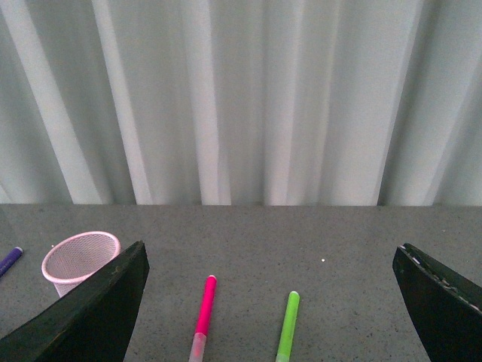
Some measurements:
Scanning the image from left to right, is the green pen at (288, 325) passed before the pink pen at (204, 309)?
no

Scanning the image from right to left, is the green pen at (288, 325) passed before the pink pen at (204, 309)?
yes

